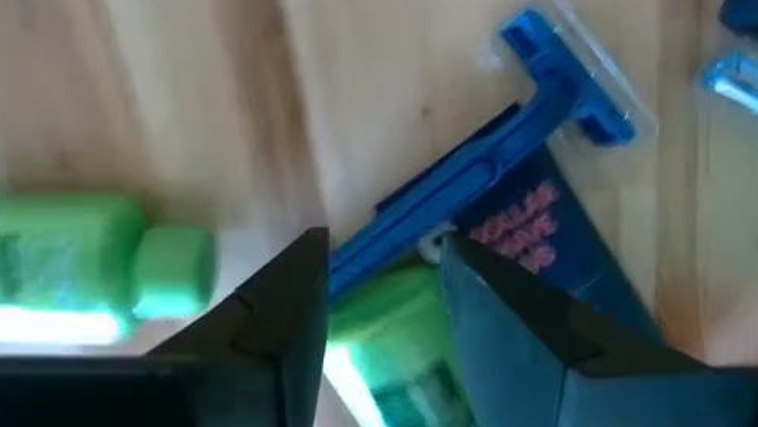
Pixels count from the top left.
In image terms, to be aligned with the gripper, the blue razor at 495,161 must travel to the left.
The green bottle at 401,357 is the target; the vertical direction the blue razor at 495,161 needs to travel in the image is down.
